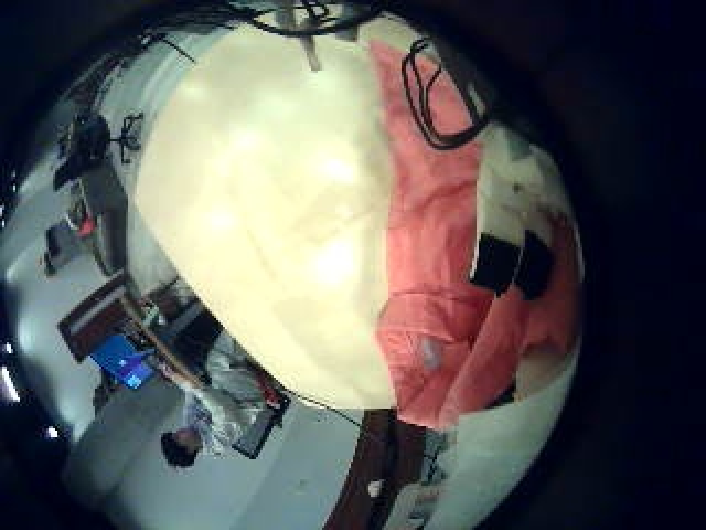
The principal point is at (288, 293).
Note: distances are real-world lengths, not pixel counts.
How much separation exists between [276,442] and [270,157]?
2391 millimetres

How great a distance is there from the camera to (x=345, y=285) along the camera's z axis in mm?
193

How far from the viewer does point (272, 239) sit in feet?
0.650

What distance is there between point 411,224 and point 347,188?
67mm

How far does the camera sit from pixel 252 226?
0.649 ft

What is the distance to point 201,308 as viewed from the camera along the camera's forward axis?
107.7 centimetres

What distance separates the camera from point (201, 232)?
24.0 centimetres

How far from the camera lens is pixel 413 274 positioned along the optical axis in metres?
0.129

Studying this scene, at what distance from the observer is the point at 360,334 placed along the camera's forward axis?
225 millimetres

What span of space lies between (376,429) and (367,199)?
179.6 cm

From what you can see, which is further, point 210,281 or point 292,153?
point 210,281

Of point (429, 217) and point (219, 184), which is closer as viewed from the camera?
point (429, 217)

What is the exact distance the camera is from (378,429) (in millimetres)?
1093

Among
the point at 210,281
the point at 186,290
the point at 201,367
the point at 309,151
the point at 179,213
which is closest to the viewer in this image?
the point at 309,151

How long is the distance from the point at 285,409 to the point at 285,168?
5.265ft

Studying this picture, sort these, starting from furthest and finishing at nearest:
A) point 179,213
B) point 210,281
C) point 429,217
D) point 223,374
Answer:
point 223,374, point 210,281, point 179,213, point 429,217

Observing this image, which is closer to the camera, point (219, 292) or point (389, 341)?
point (389, 341)

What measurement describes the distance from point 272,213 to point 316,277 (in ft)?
0.306

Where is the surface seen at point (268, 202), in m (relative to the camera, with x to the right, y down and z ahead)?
(-0.024, -0.105, 0.172)

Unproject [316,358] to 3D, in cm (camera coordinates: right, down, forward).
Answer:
(5.3, 12.5, 30.0)

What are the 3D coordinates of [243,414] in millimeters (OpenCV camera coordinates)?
(-307, 821, 948)

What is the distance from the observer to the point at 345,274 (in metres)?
0.185

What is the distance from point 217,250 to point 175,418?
2.321m
